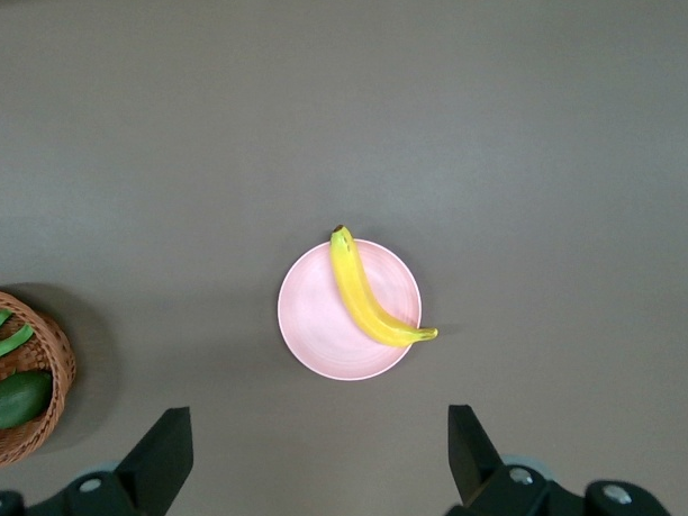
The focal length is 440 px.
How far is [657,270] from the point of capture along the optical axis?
610 millimetres

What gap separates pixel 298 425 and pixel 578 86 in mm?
623

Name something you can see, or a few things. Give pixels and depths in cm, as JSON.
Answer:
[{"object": "pink plate", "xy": [322, 327], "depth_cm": 61.7}, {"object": "banana", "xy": [367, 299], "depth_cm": 58.4}]

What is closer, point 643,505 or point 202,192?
point 643,505

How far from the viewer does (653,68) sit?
23.16 inches

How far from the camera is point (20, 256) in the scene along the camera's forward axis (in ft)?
2.04

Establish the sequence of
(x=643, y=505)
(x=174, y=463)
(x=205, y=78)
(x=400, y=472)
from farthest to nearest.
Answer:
(x=400, y=472)
(x=205, y=78)
(x=174, y=463)
(x=643, y=505)

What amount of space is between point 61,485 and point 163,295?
32.8cm

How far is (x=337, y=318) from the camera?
2.023 feet

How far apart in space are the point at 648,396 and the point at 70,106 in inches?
36.38

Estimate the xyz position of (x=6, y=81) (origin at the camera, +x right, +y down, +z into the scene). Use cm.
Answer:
(-46.9, -24.6, 60.4)

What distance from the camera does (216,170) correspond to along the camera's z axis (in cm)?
60.9

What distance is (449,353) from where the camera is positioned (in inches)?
24.55

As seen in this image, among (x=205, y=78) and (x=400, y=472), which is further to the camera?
(x=400, y=472)

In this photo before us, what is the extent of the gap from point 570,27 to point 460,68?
0.16 metres

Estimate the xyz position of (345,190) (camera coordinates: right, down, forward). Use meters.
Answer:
(0.003, -0.094, 0.609)

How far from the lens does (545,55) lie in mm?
590

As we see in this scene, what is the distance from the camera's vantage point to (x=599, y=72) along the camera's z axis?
0.59 m
